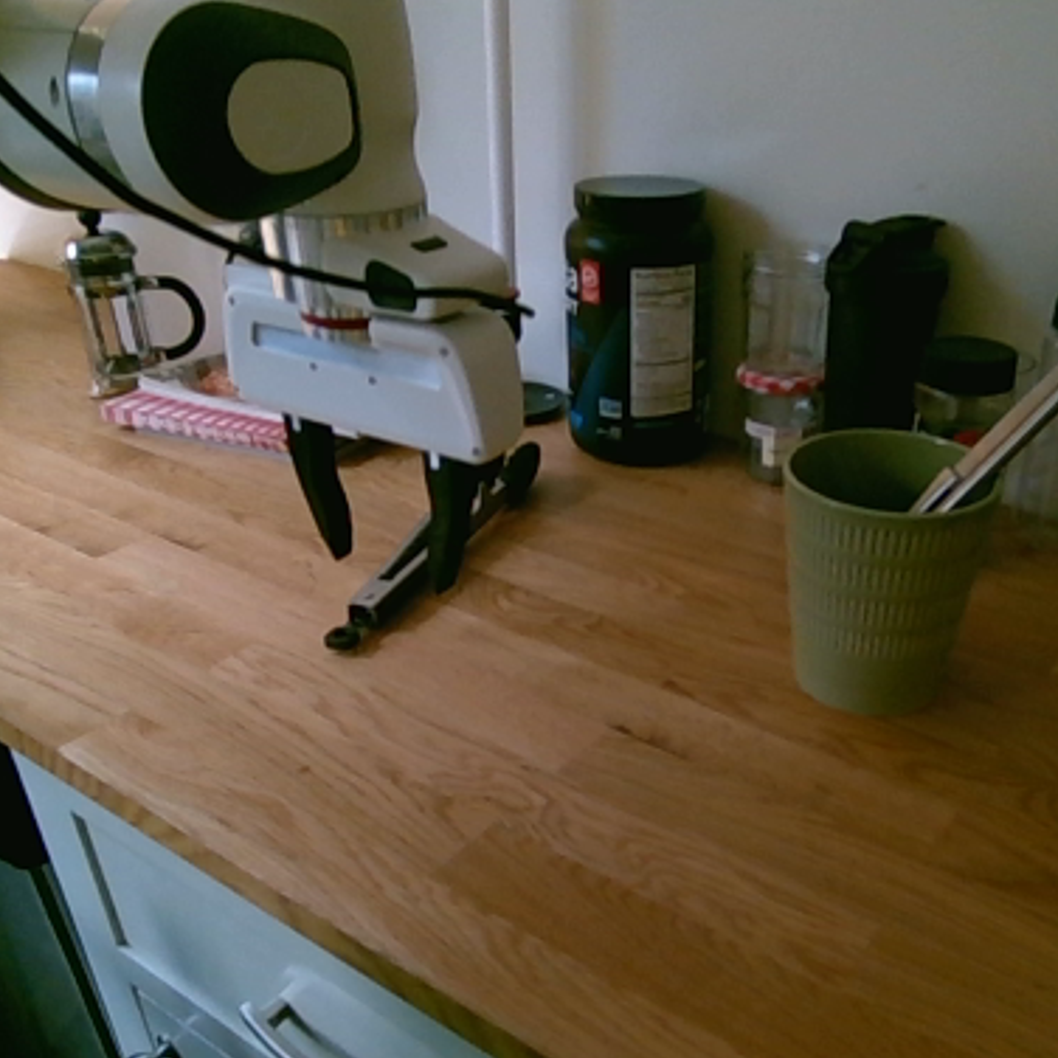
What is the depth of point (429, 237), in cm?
58.0
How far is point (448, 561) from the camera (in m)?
0.662
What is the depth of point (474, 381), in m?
0.564
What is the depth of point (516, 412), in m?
0.596
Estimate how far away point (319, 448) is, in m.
0.669
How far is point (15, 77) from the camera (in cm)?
47.1
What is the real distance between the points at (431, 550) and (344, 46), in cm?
26.4
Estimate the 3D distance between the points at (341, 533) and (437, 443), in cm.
14.3
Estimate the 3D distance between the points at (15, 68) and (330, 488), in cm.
27.3
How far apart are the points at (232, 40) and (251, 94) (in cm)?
2.0
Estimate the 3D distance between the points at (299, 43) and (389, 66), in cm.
7.0
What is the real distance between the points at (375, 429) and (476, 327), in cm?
9.1
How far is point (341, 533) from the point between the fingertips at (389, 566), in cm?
4.2
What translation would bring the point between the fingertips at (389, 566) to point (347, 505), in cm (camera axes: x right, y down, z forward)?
-2.9, -4.0, 0.9
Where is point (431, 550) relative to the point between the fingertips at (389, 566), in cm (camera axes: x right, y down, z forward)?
3.5, -0.7, -4.7
